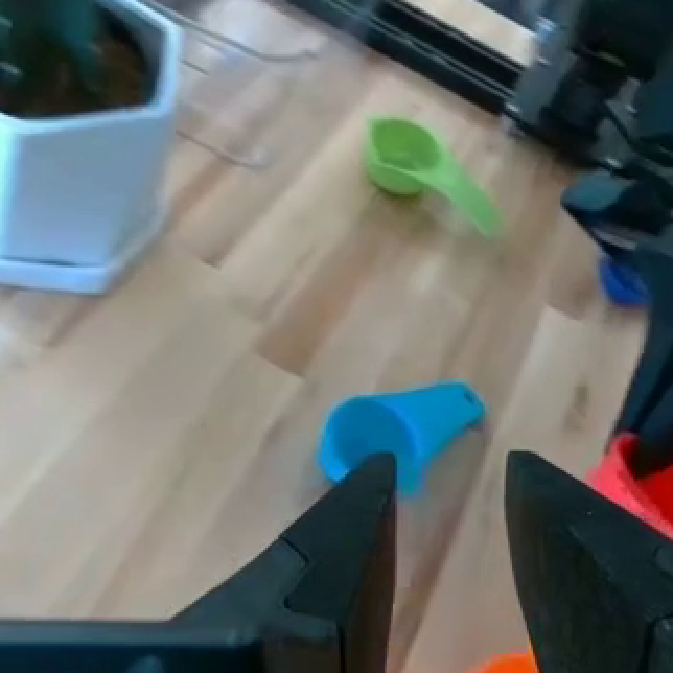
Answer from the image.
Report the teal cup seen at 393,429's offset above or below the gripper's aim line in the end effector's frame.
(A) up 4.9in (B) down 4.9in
(B)
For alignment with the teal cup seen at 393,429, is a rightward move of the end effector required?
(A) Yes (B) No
(B)
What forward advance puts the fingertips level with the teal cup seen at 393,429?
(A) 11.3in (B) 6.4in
(A)
